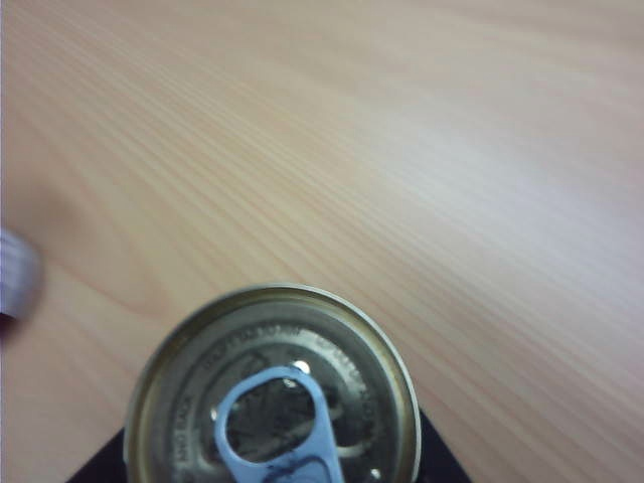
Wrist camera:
Prompt: i need the depth for the spot at (x=539, y=194)
Response: 15.9 cm

Prompt: In this picture, how far from the camera is the spot at (x=247, y=69)?
Response: 21.6 cm

Prompt: which is nearer, the spot at (x=337, y=345) or the spot at (x=523, y=273)
Response: The spot at (x=337, y=345)

Prompt: closer to camera: the spot at (x=154, y=133) or the spot at (x=50, y=417)?
Response: The spot at (x=50, y=417)

Prompt: What distance is the spot at (x=81, y=286) from the camera at?
Response: 18.7 cm

